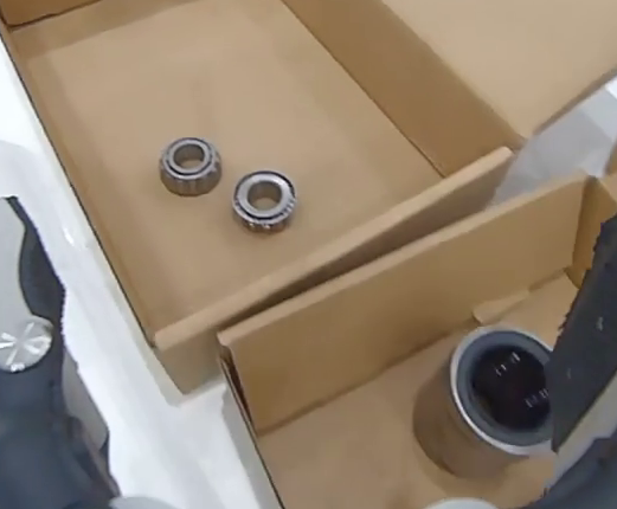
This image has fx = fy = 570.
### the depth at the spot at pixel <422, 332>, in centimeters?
29.6 centimeters, roughly.

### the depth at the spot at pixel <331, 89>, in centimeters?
38.8 centimeters, roughly.

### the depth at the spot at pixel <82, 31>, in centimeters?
40.6 centimeters, roughly.

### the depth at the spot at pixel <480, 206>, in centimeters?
31.2 centimeters, roughly.

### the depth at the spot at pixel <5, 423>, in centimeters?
8.0 centimeters, roughly.

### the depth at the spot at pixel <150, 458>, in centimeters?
28.6 centimeters, roughly.

